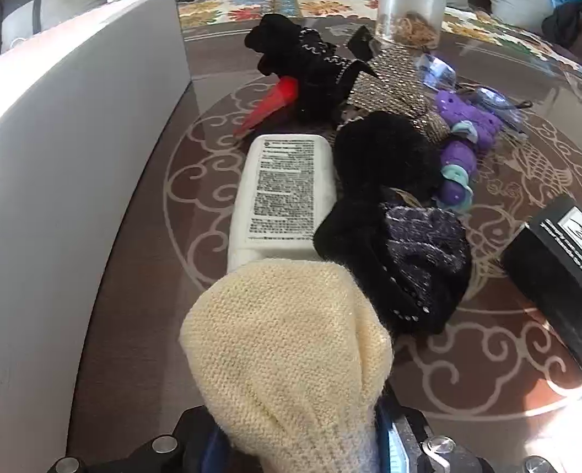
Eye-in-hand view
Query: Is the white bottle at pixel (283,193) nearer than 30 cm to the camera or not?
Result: Yes
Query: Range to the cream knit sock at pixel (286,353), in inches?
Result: Around 3.2 in.
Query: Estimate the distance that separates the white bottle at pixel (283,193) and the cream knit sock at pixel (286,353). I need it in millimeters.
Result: Close to 96 mm.
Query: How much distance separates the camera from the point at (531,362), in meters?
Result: About 0.119 m.
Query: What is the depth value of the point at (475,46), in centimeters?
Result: Maybe 39.4 cm.
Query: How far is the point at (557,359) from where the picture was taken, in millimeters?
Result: Looks like 119 mm.
